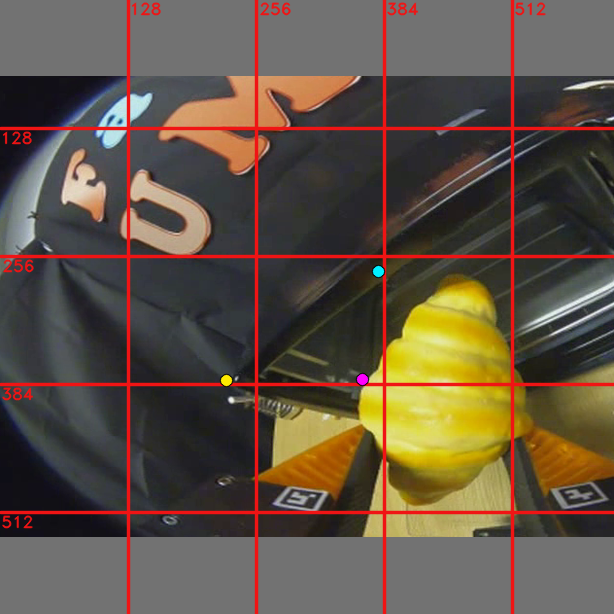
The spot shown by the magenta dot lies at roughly 31.4 centimetres from the camera.
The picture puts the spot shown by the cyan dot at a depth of 15.5 centimetres.
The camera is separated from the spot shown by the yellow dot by 127.5 centimetres.
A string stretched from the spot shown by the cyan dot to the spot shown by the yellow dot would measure 123.8 centimetres.
